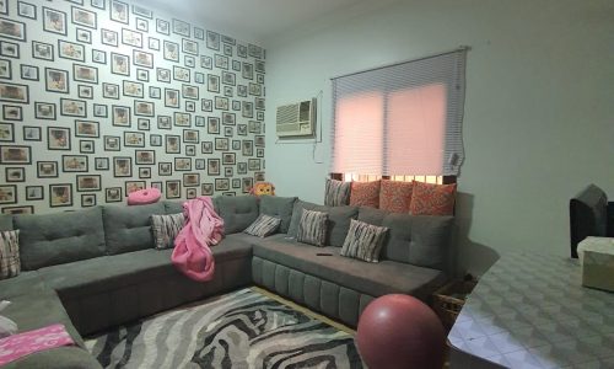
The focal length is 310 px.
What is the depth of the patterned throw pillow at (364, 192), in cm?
321.7
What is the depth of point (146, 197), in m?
3.322
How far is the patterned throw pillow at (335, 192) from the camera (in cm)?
346.3
